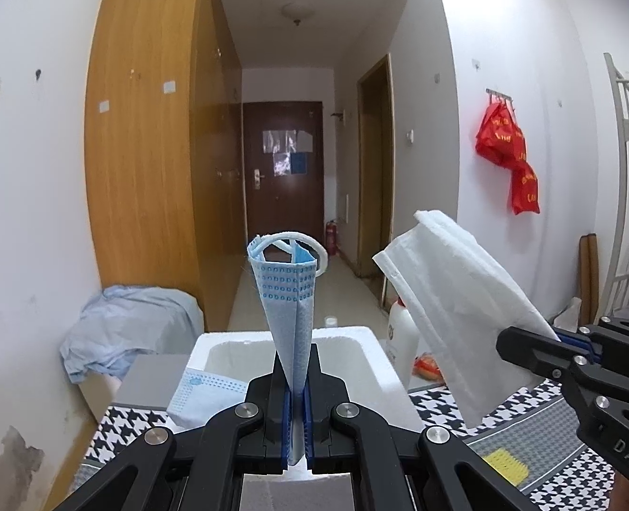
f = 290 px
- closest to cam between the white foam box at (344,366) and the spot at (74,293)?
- the white foam box at (344,366)
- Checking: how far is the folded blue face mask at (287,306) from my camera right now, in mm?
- 86mm
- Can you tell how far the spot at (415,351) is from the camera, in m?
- 0.374m
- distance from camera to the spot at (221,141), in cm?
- 197.7cm
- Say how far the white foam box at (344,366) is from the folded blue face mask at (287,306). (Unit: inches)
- 8.8in
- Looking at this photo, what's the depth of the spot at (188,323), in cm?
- 121.6cm
